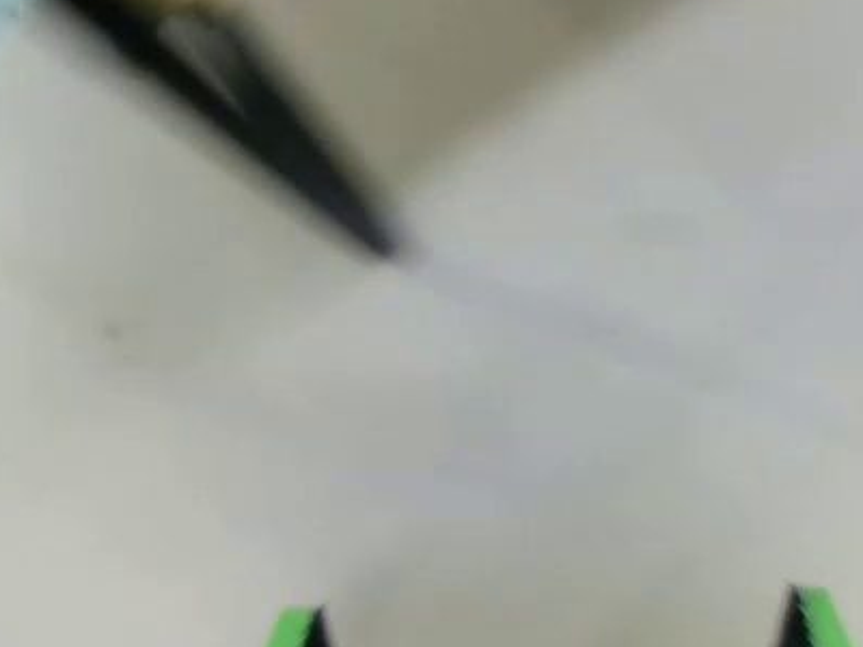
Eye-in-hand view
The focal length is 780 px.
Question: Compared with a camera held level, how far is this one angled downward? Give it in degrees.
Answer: About 77°

